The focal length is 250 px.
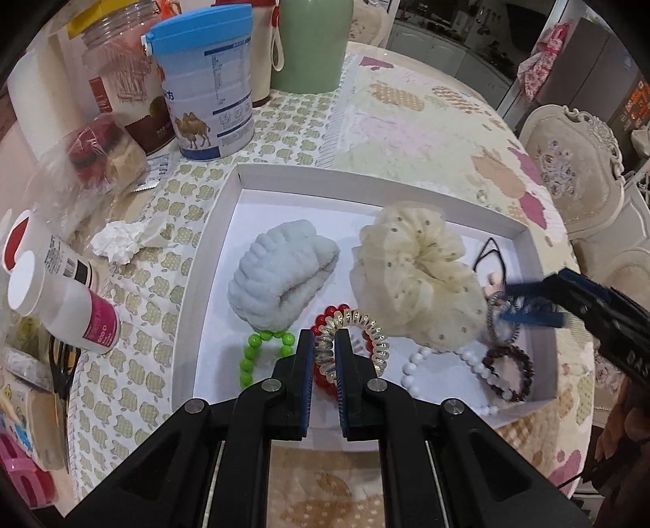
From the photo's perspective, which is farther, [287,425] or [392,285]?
[392,285]

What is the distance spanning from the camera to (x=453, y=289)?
179 millimetres

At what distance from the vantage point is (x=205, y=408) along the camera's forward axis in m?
0.07

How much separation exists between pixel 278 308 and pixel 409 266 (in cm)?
9.6

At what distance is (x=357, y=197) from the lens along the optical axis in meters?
0.23

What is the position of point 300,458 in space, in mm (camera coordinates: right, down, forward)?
(-18, 134, 143)

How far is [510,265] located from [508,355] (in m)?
0.11

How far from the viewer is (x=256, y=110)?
0.29 m

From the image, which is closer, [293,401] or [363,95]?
[293,401]

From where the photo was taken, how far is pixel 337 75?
12.76 inches

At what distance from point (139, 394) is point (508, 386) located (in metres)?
0.33

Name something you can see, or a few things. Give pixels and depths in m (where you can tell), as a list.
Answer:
- black cord hair tie [494, 249]
- patterned tablecloth [427, 122]: 0.340 m
- blue-lidded can [207, 81]: 0.159 m
- green bead bracelet [250, 353]
- cream dotted scrunchie [410, 280]: 0.171 m
- clear spiral hair tie [354, 333]

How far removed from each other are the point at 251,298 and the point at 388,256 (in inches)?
3.80

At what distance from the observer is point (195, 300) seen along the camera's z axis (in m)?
0.16

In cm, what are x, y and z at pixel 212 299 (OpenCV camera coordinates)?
(-8.9, 2.1, 18.1)

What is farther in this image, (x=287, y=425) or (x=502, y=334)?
(x=502, y=334)

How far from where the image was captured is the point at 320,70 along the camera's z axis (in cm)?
29.6

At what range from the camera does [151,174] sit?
0.23 meters
